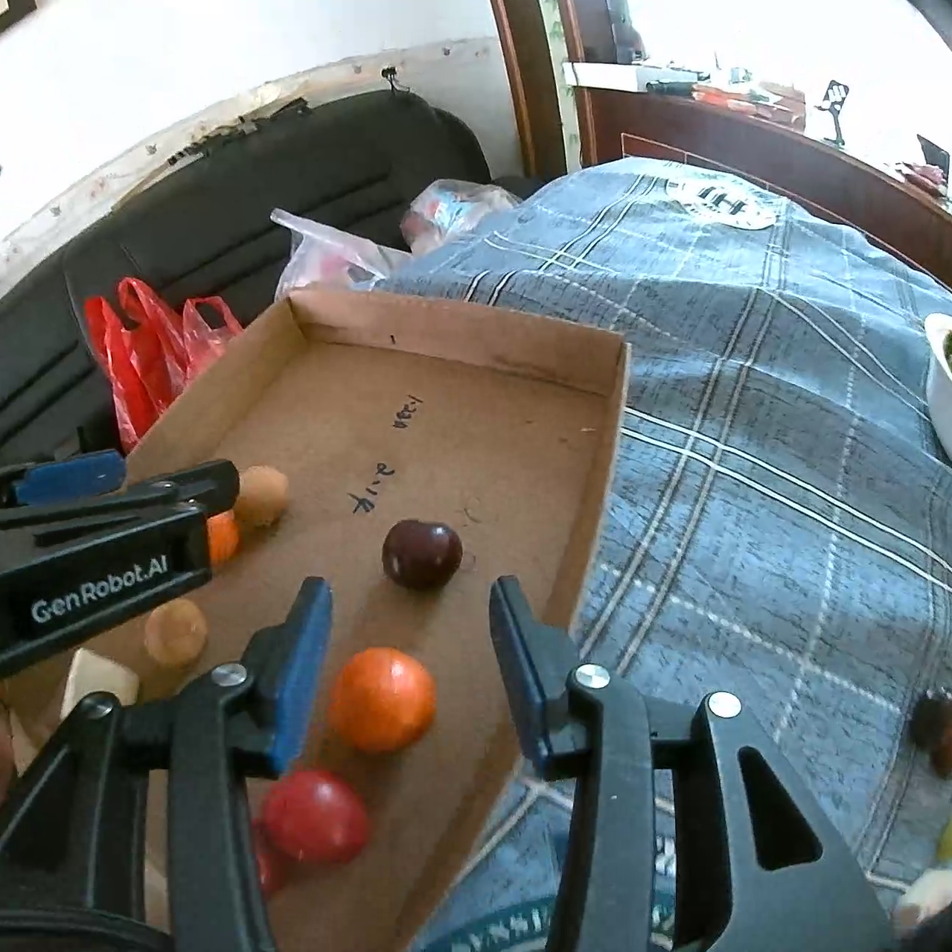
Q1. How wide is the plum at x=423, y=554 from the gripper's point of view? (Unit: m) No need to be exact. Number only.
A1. 0.03

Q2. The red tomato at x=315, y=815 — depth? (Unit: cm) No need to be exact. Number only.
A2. 10

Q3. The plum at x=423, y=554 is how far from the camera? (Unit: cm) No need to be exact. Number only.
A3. 16

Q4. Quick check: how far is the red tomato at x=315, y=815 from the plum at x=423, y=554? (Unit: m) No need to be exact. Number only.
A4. 0.09

